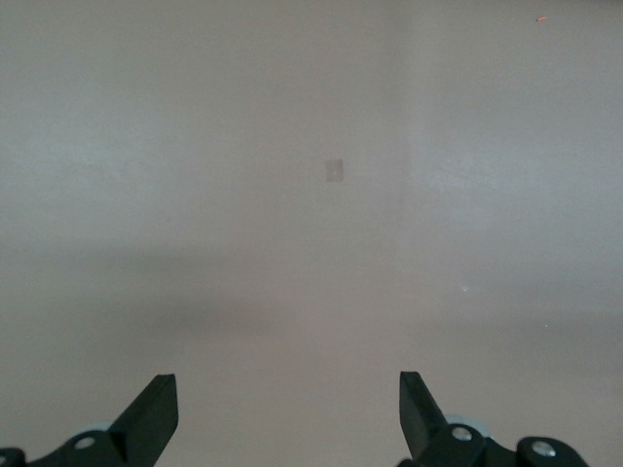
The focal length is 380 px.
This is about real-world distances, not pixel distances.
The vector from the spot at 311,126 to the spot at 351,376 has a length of 350 mm.
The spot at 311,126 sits 504 mm from the camera.
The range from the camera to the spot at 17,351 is 528 mm.
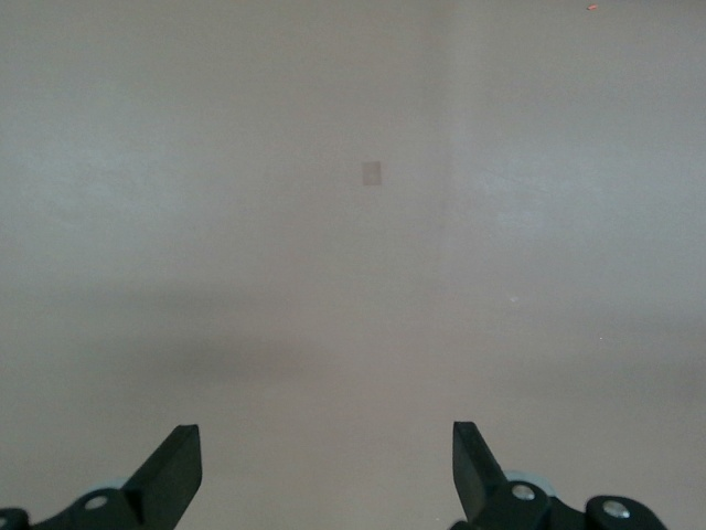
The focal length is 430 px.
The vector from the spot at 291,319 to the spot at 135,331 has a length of 207 mm.
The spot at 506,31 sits 523 mm from the camera.
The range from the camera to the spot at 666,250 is 548 mm.
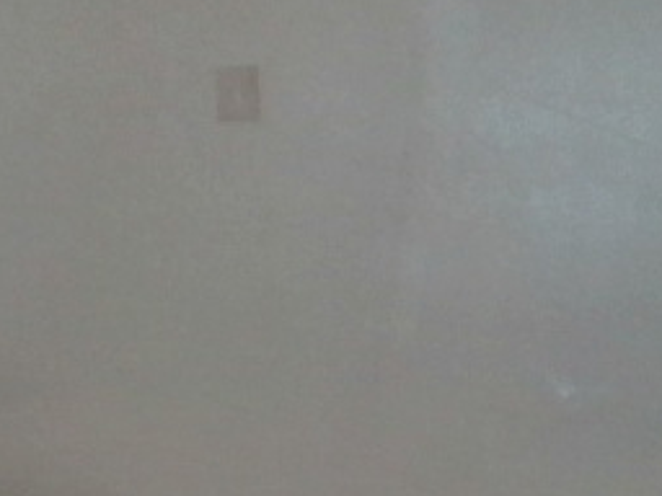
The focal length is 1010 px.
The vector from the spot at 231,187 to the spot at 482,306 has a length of 153 mm.
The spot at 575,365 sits 577 mm from the camera.
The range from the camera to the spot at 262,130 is 548 mm.
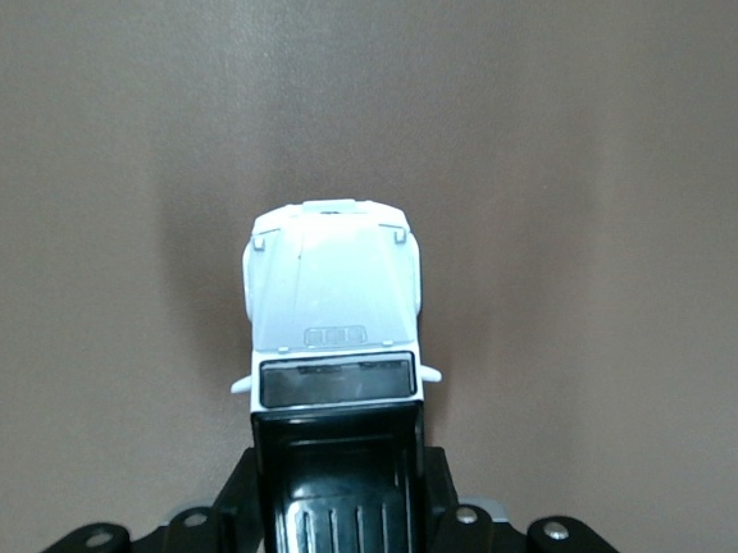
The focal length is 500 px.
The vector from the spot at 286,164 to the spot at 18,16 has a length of 90 mm.
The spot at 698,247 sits 175 mm from the camera.
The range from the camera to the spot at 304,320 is 136 mm.
